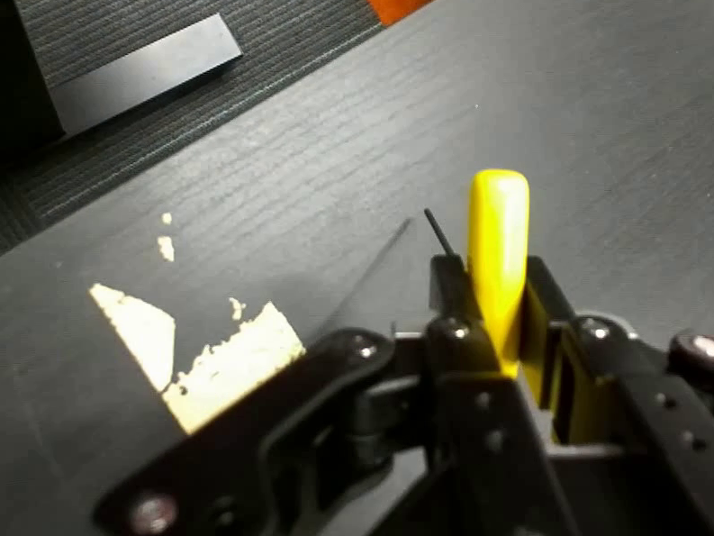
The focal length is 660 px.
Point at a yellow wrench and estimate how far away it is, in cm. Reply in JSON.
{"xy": [500, 217], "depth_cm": 15.0}
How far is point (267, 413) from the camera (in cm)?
10.1
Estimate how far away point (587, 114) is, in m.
0.30
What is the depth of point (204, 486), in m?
0.09
